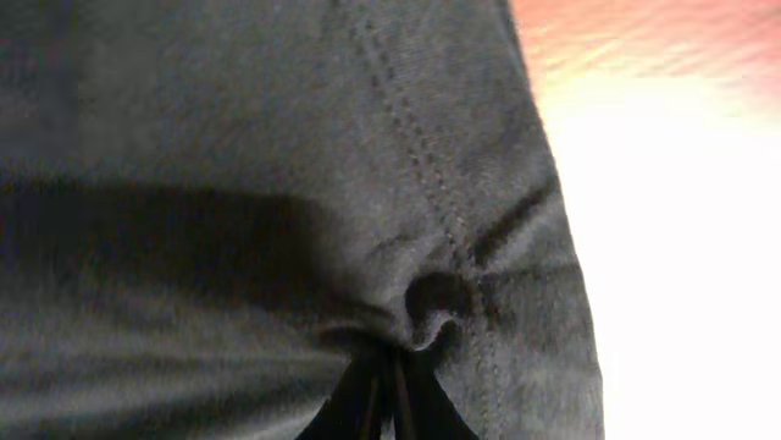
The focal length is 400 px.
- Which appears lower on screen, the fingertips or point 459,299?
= the fingertips
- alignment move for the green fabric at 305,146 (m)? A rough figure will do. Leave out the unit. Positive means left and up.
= 0.02, 0.05
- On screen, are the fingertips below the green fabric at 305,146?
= yes
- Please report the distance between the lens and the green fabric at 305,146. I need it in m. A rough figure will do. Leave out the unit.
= 0.08
